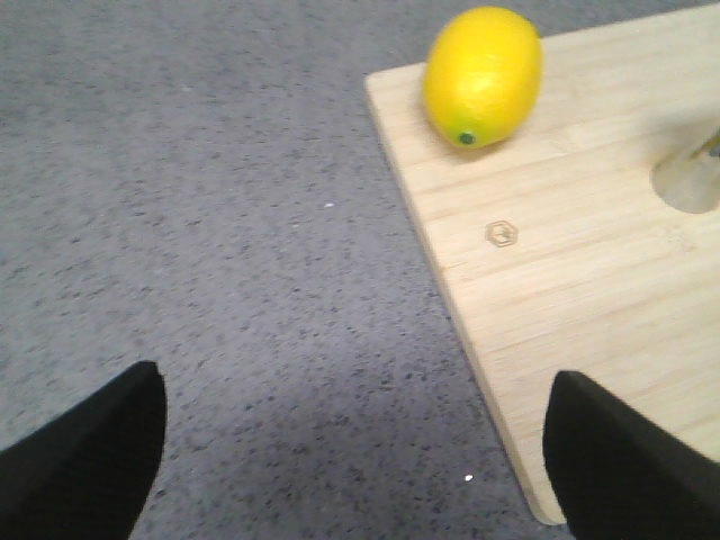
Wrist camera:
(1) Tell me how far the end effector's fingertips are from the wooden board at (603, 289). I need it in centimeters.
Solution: 22.0cm in a straight line.
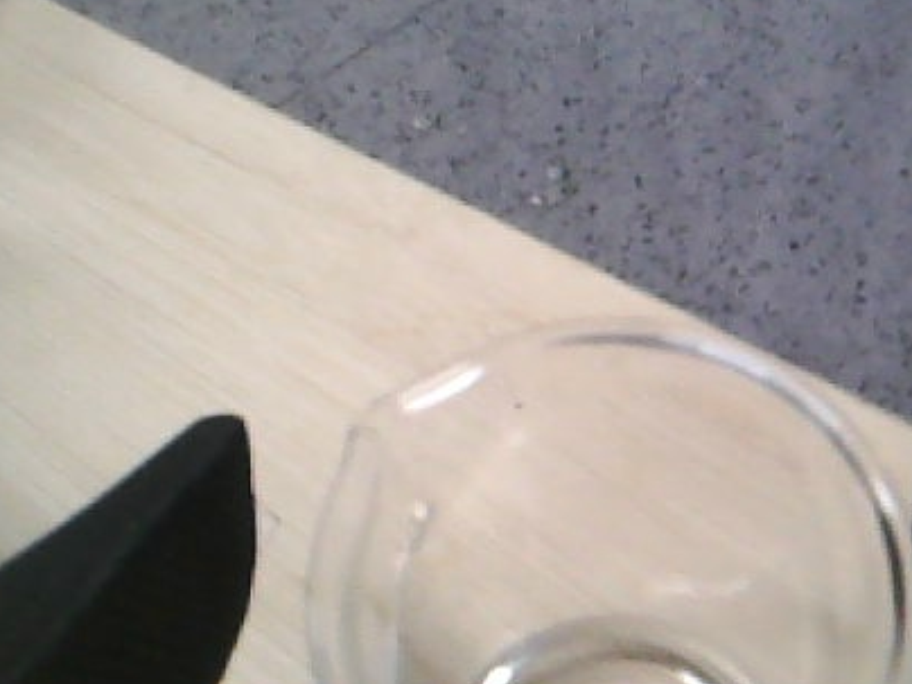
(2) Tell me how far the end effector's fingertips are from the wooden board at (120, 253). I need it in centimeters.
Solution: 12.3cm in a straight line.
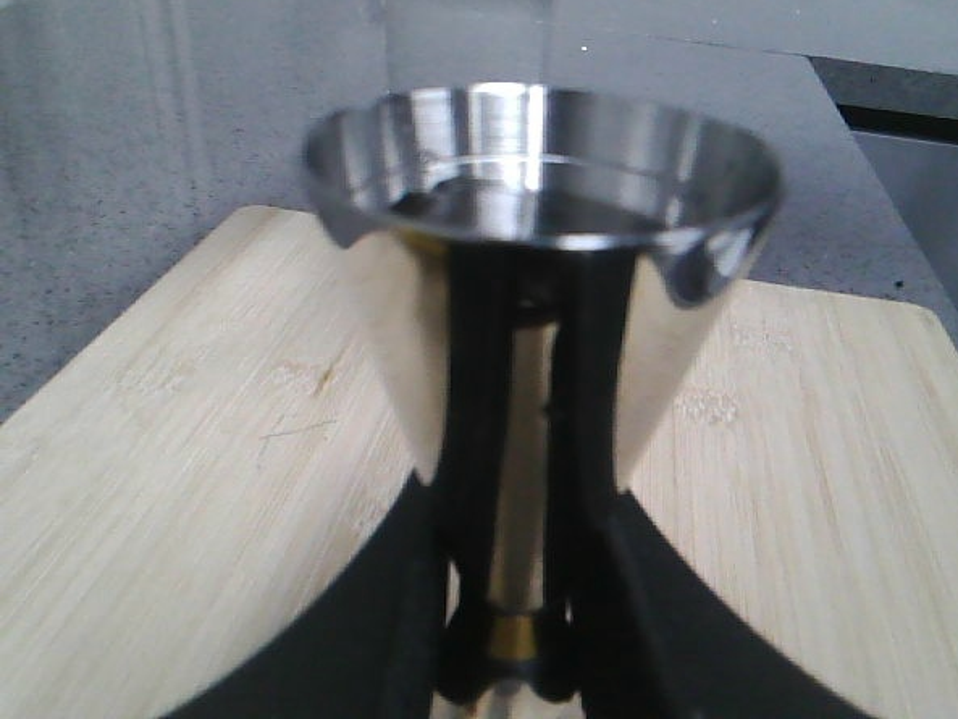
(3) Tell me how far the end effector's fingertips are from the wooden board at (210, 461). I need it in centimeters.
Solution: 12.1cm in a straight line.
